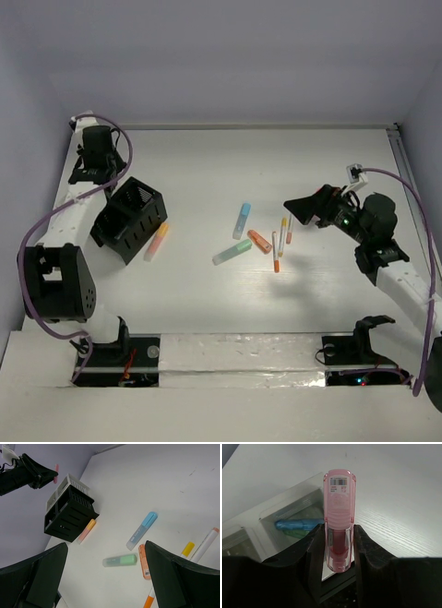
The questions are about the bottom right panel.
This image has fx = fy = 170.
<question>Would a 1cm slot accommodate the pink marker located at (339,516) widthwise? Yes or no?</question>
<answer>No</answer>
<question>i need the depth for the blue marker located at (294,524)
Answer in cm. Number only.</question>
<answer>21</answer>
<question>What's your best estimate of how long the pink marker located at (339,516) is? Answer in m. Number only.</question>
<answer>0.08</answer>
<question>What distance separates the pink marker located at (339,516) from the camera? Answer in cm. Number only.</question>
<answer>13</answer>
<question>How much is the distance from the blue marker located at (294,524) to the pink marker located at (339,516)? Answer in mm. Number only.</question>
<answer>100</answer>
